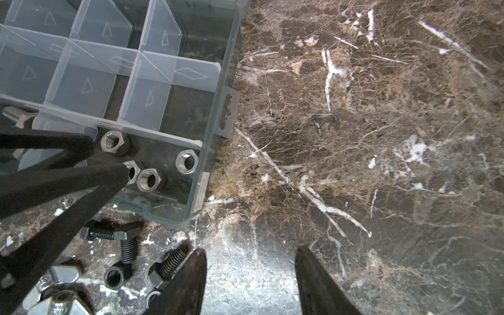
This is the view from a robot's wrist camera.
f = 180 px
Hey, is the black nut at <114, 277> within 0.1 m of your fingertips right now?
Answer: no
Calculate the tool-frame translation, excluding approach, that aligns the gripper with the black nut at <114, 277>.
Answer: left by 0.140 m, down by 0.099 m
